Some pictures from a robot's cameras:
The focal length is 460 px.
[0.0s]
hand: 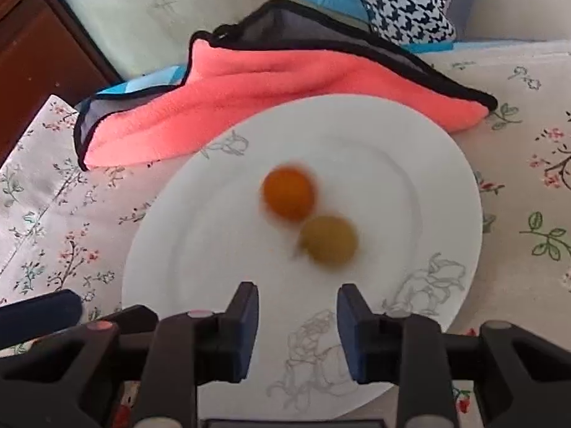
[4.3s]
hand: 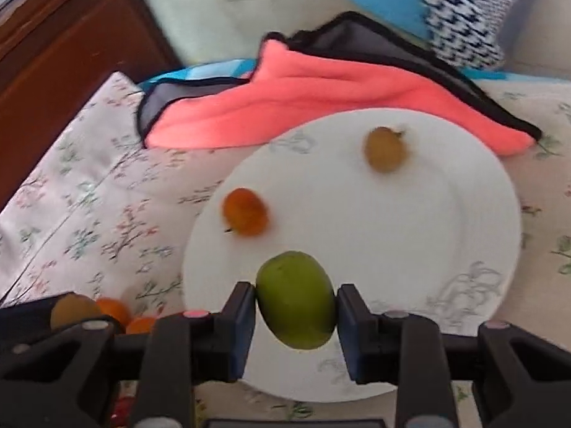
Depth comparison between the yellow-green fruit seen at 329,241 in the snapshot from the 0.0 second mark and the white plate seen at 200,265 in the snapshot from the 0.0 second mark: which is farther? the white plate
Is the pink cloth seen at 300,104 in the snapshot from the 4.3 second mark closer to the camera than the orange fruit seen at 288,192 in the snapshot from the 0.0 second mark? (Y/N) N
